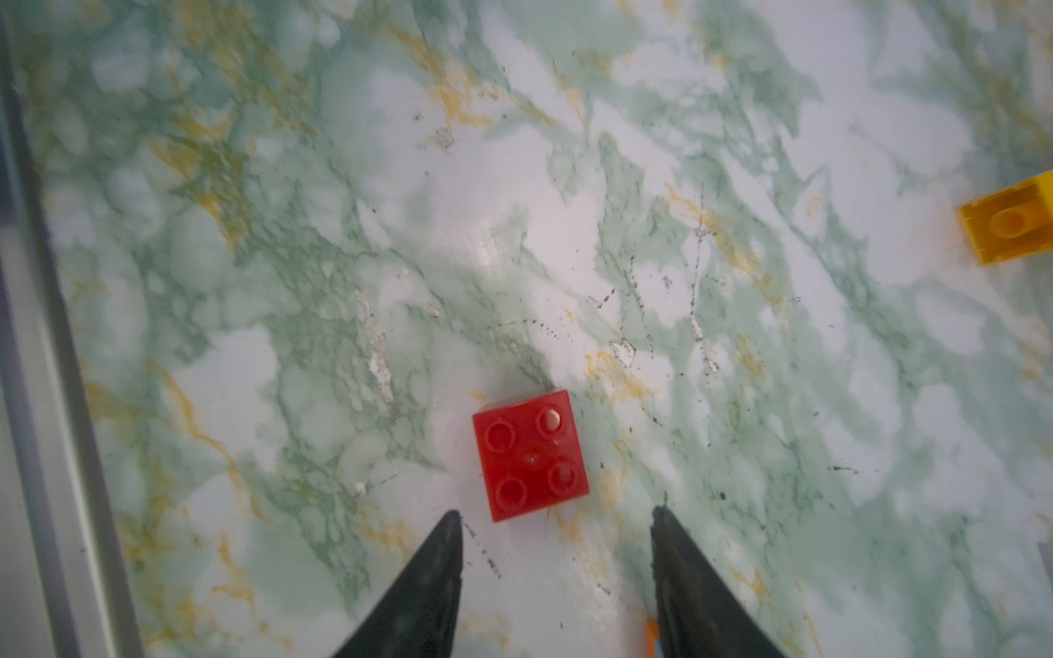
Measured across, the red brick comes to 3.2 cm.
